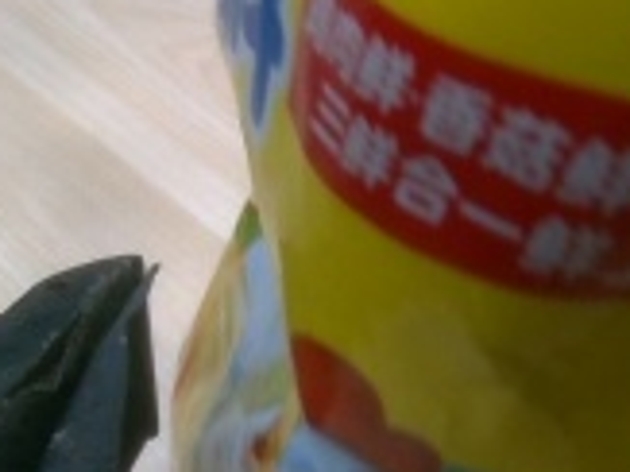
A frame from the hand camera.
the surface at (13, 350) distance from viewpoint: 3.1 inches.
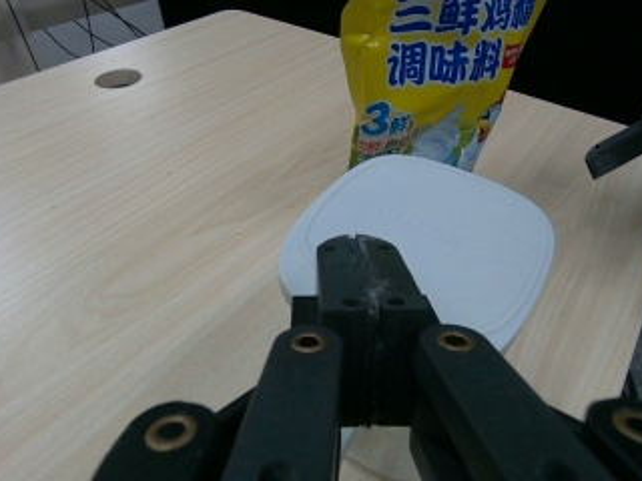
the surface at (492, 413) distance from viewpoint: 2.2 inches.
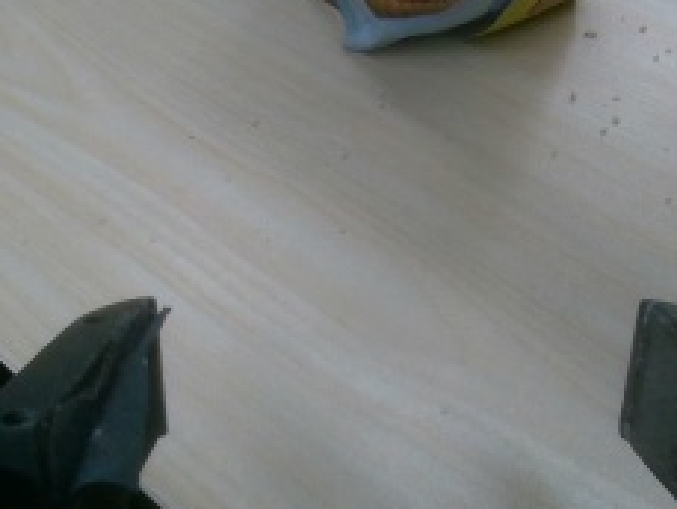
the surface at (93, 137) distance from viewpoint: 7.1 inches.
